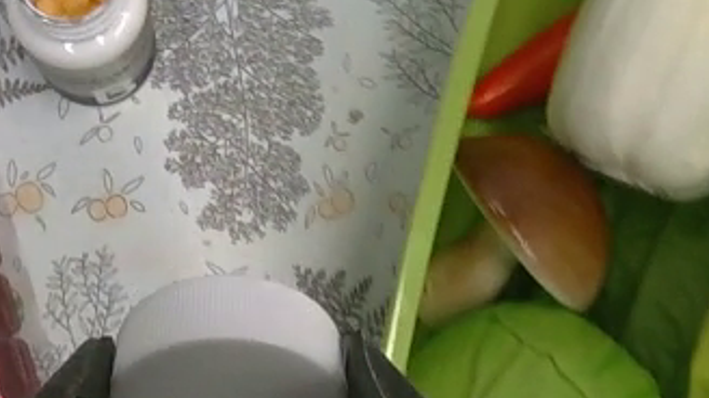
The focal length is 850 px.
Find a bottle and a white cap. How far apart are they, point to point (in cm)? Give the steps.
Bottle: pixel (81, 11), depth ≈ 28.9 cm
White cap: pixel (230, 386), depth ≈ 13.0 cm
Offset in the image plane ≈ 11.5 cm
Depth offset = 28.9 - 13.0 = 15.9 cm
Distance = √(offset in the image plane² + depth offset²) = √(11.5² + 15.9²) = 19.6 cm
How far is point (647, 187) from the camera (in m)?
0.296
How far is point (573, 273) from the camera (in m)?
0.296
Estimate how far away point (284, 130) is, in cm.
36.5
